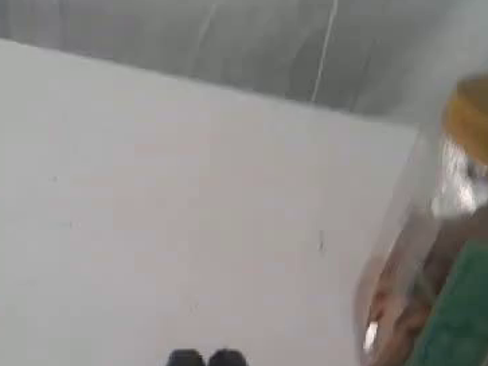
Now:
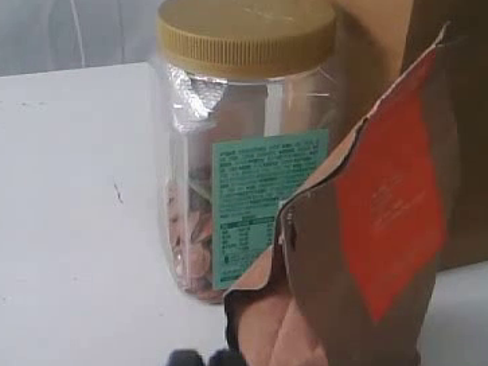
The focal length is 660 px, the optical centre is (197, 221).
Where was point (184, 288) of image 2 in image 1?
[367, 365]
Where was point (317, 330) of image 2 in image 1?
out of view
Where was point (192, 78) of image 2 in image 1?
[471, 166]
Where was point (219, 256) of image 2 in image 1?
[420, 351]
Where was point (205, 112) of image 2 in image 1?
[471, 205]
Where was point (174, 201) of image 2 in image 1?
[388, 275]
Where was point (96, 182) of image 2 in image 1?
[300, 222]
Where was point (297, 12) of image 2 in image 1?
out of view
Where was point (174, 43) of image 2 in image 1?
[466, 125]
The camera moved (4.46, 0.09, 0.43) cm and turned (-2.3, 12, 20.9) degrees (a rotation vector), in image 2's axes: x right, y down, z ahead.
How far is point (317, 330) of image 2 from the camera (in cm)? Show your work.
Same point in image 1: out of view, so can't triangulate
Estimated depth ~ 21.7 cm
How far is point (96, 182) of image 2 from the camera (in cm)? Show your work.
Same point in image 1: (300, 222)
Lens distortion: small
Without the rotation = (300, 222) rotated by (2.3, -12, -20.9) degrees = (153, 184)
Parallax in x = 153 - 96 = 57 px
Pixels from centre = 153 - 197 = -44 px
Depth = (focal length * move right - pixels from centre * move ahead) / parallax = (660 * 4.46 - (-44) * 0.43) / 57 = (2943.6 - (-18.92)) / 57 = 2962.52 / 57 = 52.0 cm
